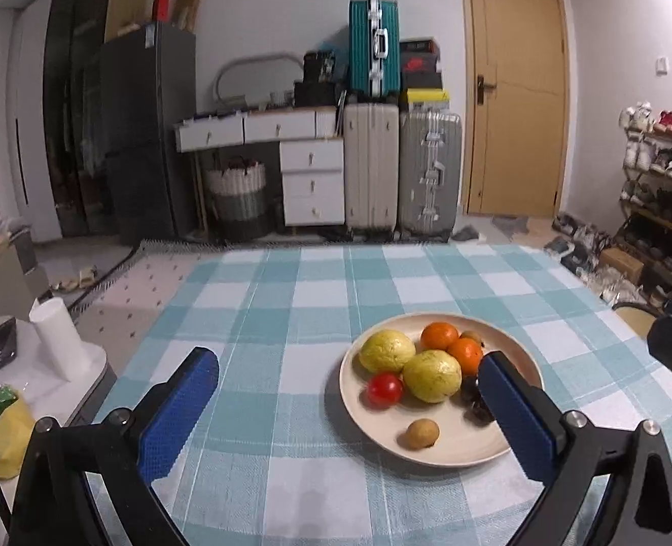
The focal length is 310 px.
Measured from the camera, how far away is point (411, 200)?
1.974 meters

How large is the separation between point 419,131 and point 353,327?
5.617 feet

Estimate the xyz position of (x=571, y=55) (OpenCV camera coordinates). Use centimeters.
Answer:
(240.1, -221.8, 189.6)

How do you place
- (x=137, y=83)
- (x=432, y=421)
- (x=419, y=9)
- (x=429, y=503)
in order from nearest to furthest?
(x=429, y=503), (x=432, y=421), (x=137, y=83), (x=419, y=9)

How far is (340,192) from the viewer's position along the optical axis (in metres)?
1.943

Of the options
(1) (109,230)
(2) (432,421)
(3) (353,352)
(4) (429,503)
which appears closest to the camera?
(4) (429,503)

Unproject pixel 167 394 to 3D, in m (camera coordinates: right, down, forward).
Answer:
(-0.050, 0.036, 0.078)

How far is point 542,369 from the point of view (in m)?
0.323

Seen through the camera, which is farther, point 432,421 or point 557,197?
point 557,197

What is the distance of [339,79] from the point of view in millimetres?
1760

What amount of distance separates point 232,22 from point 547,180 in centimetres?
334.2

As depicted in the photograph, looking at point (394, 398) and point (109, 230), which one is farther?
point (109, 230)

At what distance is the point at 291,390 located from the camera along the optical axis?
0.329m

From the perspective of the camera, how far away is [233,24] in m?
1.804

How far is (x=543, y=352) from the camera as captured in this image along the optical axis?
348 millimetres

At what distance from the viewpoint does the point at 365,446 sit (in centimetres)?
26.1

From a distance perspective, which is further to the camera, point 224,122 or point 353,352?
point 224,122

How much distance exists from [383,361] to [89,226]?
10.392 feet

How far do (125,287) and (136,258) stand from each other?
1.453 ft

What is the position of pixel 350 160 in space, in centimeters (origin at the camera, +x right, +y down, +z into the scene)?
(8.4, -69.6, 184.0)

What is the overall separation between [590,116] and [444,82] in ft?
5.030

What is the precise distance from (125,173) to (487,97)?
310.7 centimetres

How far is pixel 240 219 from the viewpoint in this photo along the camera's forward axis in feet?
6.573
